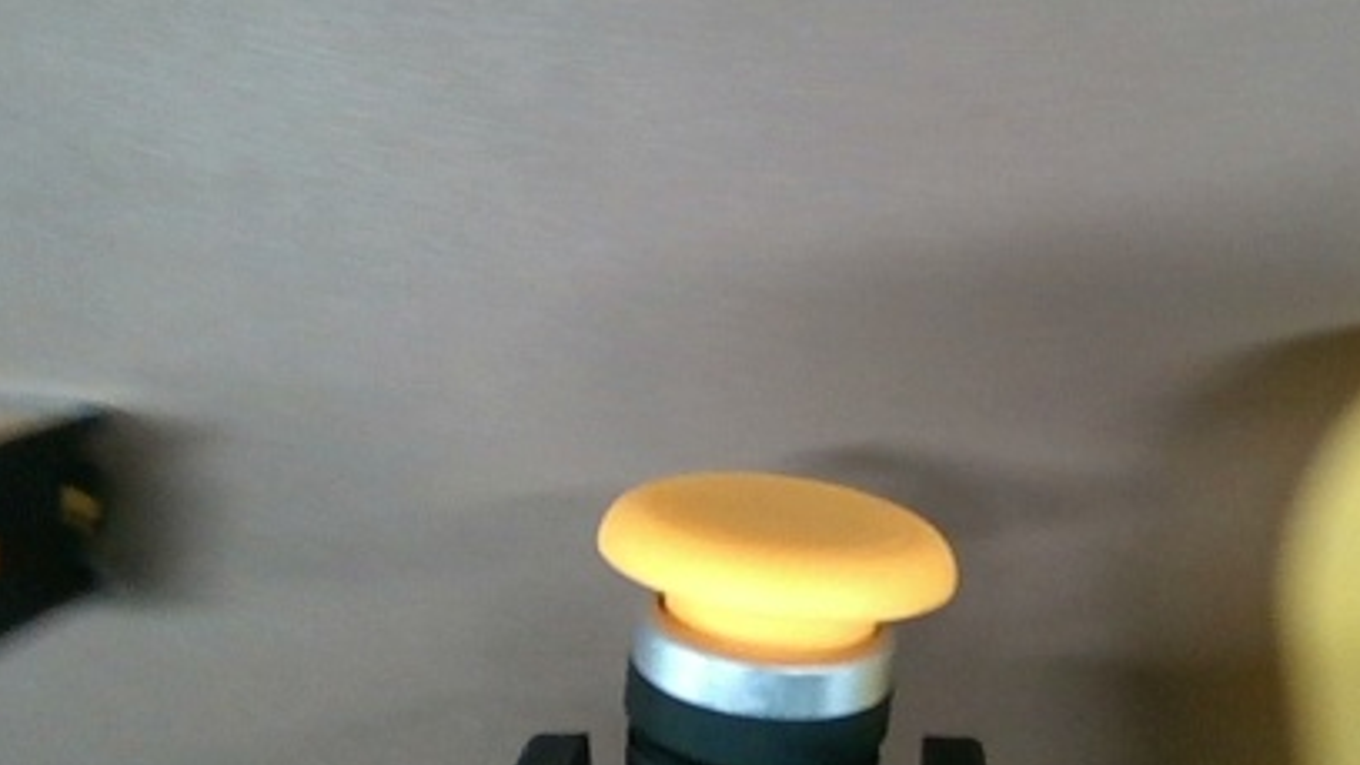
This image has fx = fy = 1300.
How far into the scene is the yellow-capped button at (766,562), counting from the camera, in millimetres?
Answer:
125 millimetres.
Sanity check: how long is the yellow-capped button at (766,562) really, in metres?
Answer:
0.034 metres.
